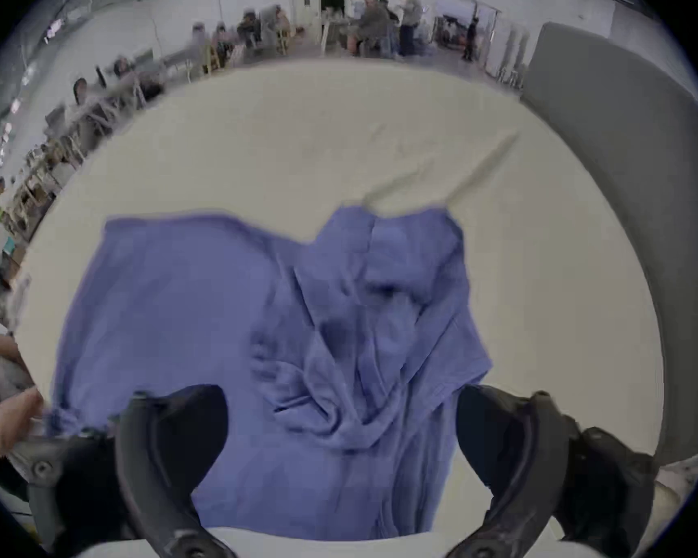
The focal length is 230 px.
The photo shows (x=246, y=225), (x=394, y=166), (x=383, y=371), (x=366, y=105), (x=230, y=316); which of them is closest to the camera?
(x=383, y=371)

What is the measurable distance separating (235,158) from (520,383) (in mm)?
501

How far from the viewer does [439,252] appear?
0.211 metres

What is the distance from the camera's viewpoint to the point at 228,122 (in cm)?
40.8

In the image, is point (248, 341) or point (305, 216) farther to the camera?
point (305, 216)

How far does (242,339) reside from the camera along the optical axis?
192 mm

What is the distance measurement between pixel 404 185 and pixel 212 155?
0.347m

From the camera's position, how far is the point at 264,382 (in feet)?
0.571

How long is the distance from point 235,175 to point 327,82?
0.510 m

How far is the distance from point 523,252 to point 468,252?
93mm

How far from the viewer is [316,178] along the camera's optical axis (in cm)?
29.6

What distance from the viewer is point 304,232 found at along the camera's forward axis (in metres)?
0.250

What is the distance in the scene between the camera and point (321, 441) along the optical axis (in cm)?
15.2

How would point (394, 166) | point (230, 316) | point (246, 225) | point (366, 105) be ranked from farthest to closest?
point (366, 105) > point (394, 166) > point (246, 225) > point (230, 316)

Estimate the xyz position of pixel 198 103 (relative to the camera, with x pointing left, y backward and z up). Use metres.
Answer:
(0.512, -0.531, 0.609)

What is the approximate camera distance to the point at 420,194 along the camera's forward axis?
11.19 inches

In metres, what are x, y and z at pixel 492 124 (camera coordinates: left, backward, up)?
(-0.386, -0.447, 0.408)

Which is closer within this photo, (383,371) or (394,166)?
(383,371)

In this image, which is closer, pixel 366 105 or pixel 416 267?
pixel 416 267

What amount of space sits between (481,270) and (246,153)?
0.396m

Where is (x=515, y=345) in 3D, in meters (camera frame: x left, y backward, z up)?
(-0.173, -0.194, -0.068)

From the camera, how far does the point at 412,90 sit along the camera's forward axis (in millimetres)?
524

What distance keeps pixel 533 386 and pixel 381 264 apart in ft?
0.680
